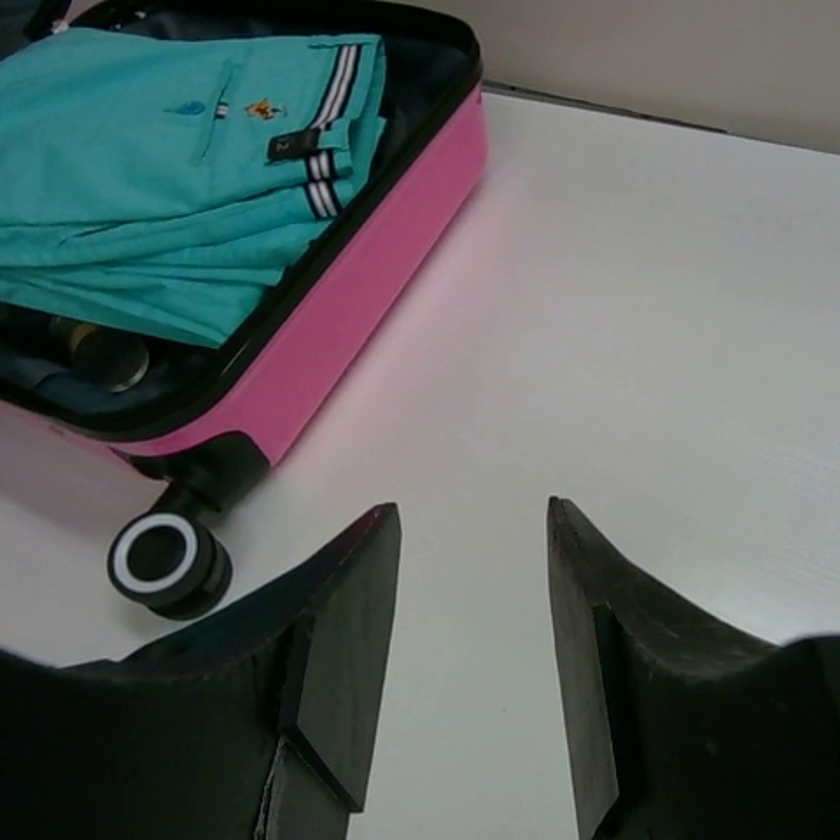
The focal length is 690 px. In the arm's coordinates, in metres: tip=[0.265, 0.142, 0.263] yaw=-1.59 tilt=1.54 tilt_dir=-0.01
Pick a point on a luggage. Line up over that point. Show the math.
Luggage: pixel (373, 230)
Where the gripper would land: (558, 761)
Offset right in the image ≈ -0.093 m
Offset up in the image ≈ 0.292 m
Image right, in the arm's axes = (cos(yaw), sin(yaw)) = (cos(-1.59), sin(-1.59)) = (-0.019, -1.000)
Image up, in the arm's axes = (-sin(yaw), cos(yaw)) = (1.000, -0.019)
Move = offset right × image right + offset up × image up = -0.093 × (-0.019, -1.000) + 0.292 × (1.000, -0.019) = (0.294, 0.087) m
Goal = tip + move = (0.265, 0.142) + (0.294, 0.087) = (0.559, 0.229) m
Distance to move = √(0.294² + 0.087²) = 0.307 m
Lined up before moving (within 0.02 m)? 0.307 ≥ 0.02, so no
